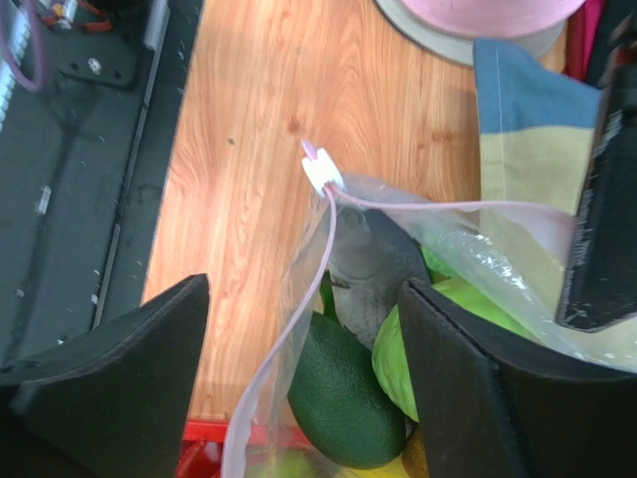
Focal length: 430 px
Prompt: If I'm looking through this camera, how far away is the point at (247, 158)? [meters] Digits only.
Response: 0.433

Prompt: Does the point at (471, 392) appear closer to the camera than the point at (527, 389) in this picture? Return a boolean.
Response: False

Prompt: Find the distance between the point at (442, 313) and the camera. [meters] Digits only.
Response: 0.111

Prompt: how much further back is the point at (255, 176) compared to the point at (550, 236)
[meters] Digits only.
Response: 0.267

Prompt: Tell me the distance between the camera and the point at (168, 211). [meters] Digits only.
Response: 0.407

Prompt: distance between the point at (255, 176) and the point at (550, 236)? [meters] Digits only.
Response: 0.313

